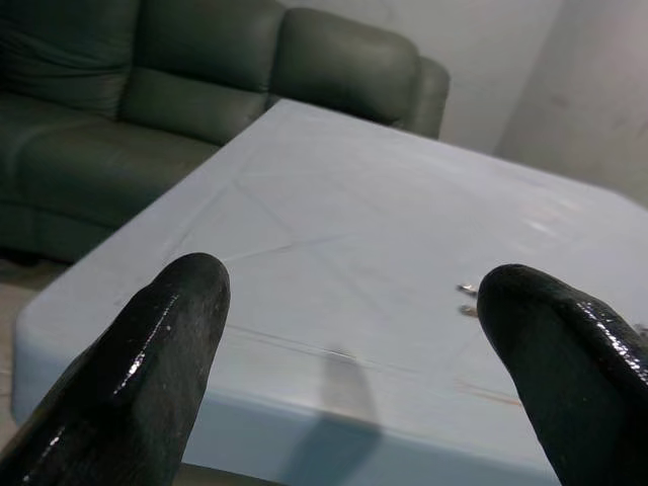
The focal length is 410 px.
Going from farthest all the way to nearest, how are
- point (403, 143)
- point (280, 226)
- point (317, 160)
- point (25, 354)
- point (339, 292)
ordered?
point (403, 143) > point (317, 160) > point (280, 226) > point (339, 292) > point (25, 354)

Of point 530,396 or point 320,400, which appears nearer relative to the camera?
point 530,396

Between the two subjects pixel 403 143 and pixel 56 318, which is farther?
pixel 403 143

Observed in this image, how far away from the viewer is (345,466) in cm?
15.7

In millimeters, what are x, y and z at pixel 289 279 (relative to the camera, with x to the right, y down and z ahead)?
(-24, 23, 233)

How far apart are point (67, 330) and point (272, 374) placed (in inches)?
3.16

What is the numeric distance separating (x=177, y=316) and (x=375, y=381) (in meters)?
0.129

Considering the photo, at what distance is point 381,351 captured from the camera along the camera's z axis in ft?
0.657

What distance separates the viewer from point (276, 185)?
36.6 cm

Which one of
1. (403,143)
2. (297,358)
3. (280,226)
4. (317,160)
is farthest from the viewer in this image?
(403,143)

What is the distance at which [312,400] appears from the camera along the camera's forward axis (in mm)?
160

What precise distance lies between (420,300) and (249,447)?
0.142 meters

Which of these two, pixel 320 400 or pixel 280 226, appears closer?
pixel 320 400

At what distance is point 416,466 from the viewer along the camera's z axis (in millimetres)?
156

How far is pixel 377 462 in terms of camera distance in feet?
0.514

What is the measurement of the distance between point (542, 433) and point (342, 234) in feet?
0.781

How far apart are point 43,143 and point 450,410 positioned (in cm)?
118.1

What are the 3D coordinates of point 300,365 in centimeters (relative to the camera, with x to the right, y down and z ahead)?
(-1.3, 5.4, 17.5)

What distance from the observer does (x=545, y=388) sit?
7.6 cm

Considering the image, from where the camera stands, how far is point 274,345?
0.181 meters

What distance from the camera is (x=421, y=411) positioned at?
0.173m

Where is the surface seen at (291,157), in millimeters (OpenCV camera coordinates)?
(-45, -93, 459)
